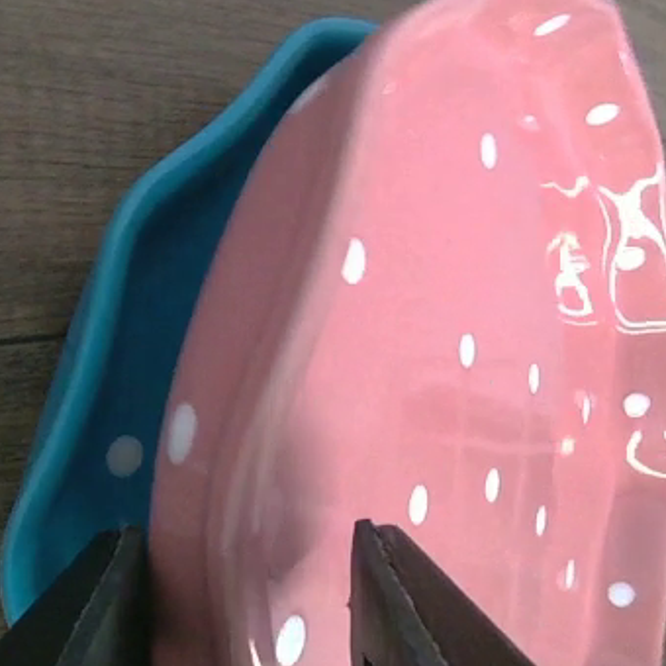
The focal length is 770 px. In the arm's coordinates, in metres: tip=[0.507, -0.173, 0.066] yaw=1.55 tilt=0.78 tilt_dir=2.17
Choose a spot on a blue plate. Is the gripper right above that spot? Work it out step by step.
Blue plate: at (132, 347)
Going straight down, the gripper lands at: (82, 495)
Offset right in the image ≈ 0.012 m
Offset up in the image ≈ 0.024 m
Image right, in the arm's axes = (cos(yaw), sin(yaw)) = (cos(1.55), sin(1.55)) = (0.021, 1.000)
Image up, in the arm's axes = (-sin(yaw), cos(yaw)) = (-1.000, 0.021)
Move = offset right × image right + offset up × image up = 0.012 × (0.021, 1.000) + 0.024 × (-1.000, 0.021) = (-0.024, 0.013) m
New position = tip + move = (0.507, -0.173) + (-0.024, 0.013) = (0.483, -0.160) m
Distance to move = √((-0.024)² + 0.013²) = 0.027 m
Lined up (within 0.02 m)? 0.027 ≥ 0.02, so no
